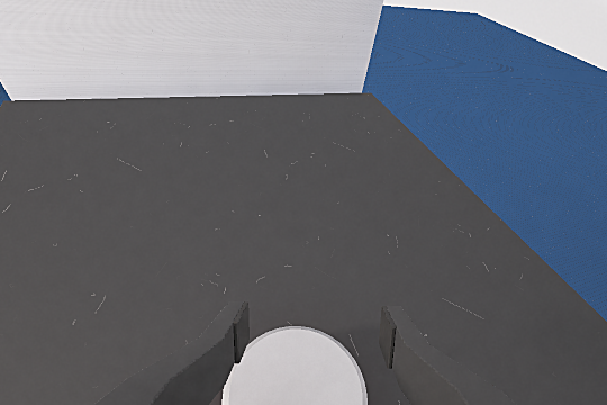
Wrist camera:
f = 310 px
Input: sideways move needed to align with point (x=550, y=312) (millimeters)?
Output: About 217 mm to the right.
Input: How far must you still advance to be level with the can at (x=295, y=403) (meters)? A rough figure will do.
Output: I'd say 0.03 m.
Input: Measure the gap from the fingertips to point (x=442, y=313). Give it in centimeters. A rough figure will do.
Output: approx 18 cm
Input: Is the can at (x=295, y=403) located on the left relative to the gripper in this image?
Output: yep
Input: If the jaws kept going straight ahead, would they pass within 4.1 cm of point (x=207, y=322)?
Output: nope
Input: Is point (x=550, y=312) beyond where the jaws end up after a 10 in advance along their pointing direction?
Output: nope
